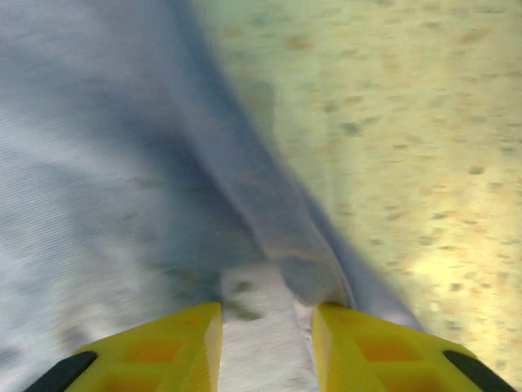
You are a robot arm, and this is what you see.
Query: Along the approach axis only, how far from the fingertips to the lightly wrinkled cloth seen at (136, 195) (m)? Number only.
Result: 0.010
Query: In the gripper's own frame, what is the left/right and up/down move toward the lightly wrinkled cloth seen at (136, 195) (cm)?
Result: left 3.6 / up 3.4
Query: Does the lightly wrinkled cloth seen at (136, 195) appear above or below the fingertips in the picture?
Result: above
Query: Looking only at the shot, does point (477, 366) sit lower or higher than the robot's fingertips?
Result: lower
